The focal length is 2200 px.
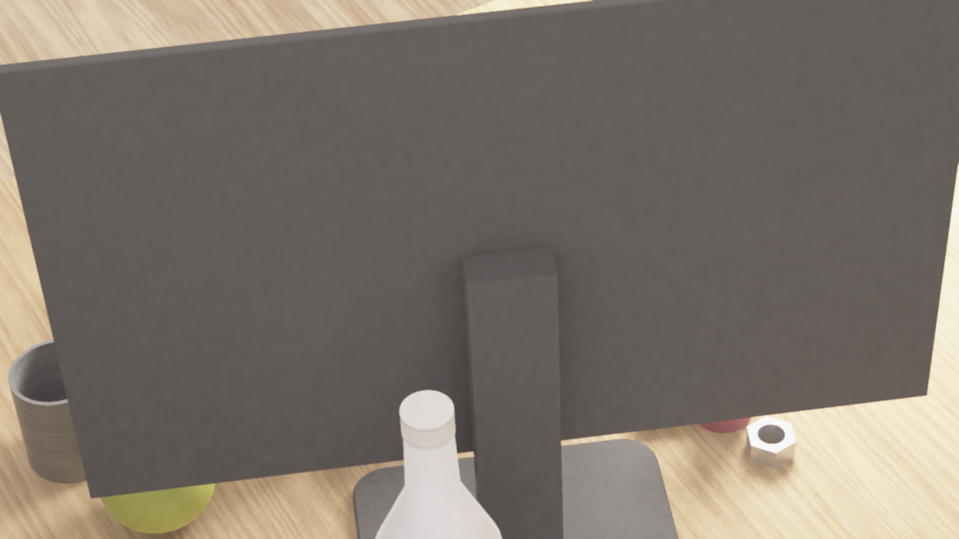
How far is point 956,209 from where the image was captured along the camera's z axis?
1.78 metres

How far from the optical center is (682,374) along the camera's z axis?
1.43 meters

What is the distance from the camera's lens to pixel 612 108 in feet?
4.18

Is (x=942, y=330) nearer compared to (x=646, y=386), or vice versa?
(x=646, y=386)

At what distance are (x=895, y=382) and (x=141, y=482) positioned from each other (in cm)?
50.1

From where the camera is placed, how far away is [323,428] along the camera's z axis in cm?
141.7

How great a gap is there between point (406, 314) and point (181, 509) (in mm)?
260

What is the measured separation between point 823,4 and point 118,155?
41.0 centimetres

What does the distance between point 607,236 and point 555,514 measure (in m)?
0.22

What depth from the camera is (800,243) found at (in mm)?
1365

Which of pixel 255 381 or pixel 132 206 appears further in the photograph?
pixel 255 381

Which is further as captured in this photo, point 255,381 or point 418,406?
point 255,381

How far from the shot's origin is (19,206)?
1826 mm

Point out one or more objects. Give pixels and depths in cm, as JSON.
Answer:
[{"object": "nut", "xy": [772, 433], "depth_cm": 158.8}]

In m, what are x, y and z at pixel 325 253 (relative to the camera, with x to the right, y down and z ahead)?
(-0.093, -0.010, 1.319)

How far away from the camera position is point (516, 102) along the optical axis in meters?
1.26

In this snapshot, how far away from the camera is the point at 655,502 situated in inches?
60.61

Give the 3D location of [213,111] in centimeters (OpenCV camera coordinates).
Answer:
(-15.0, -8.9, 123.9)
